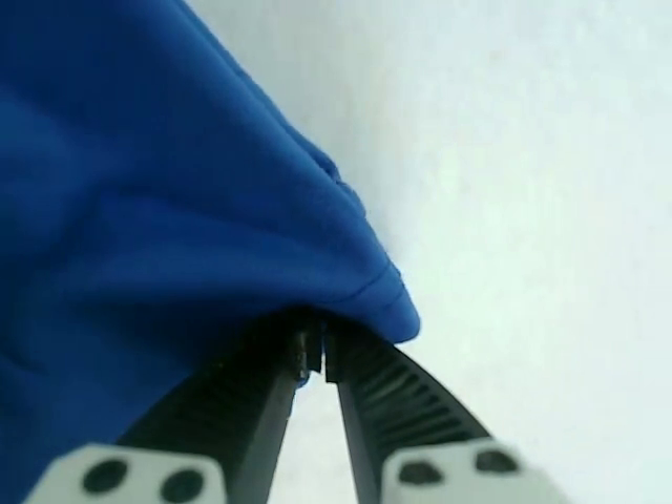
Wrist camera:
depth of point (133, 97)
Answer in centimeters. around 11 centimeters
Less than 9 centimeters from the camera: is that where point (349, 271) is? no
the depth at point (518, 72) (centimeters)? around 12 centimeters
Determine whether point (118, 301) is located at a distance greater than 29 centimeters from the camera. no
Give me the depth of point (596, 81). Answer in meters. around 0.12 meters
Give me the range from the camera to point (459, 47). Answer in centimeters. around 12 centimeters
